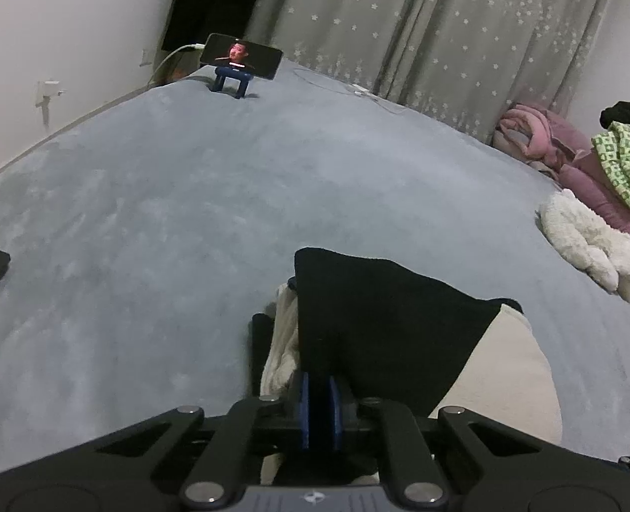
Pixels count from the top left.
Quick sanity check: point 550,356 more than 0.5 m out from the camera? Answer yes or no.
No

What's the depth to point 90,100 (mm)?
1271 mm

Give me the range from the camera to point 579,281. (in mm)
515 mm

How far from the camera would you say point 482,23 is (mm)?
1883 mm

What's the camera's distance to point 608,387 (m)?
0.295 m

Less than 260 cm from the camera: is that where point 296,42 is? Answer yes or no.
Yes

